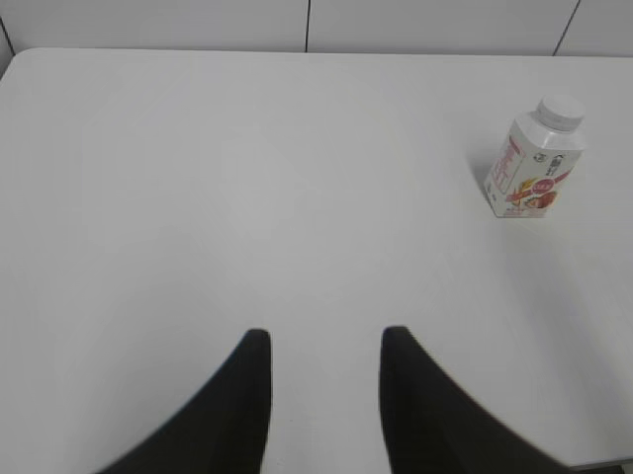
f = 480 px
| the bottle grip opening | 0.056 m |
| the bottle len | 0.108 m |
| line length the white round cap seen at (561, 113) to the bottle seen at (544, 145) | 0.026 m |
